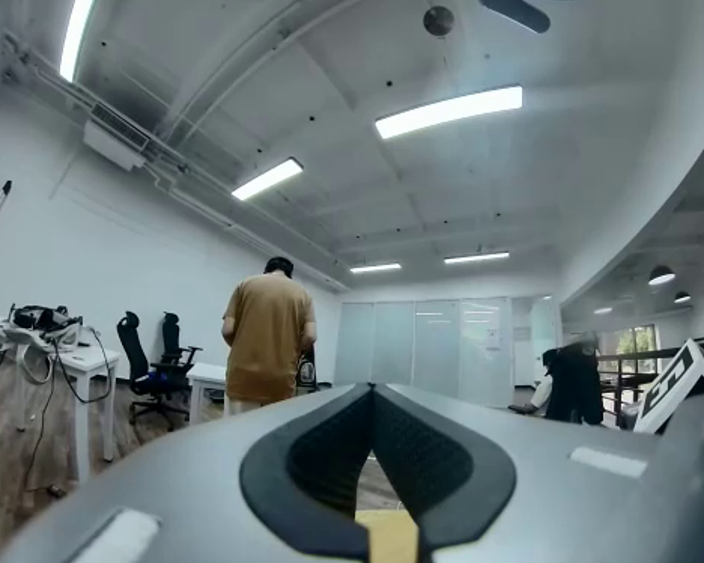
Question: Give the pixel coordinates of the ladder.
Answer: ladder not visible

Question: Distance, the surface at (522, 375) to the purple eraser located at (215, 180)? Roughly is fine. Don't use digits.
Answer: not in this picture

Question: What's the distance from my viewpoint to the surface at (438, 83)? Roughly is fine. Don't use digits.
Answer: one hundred fifty-two centimetres

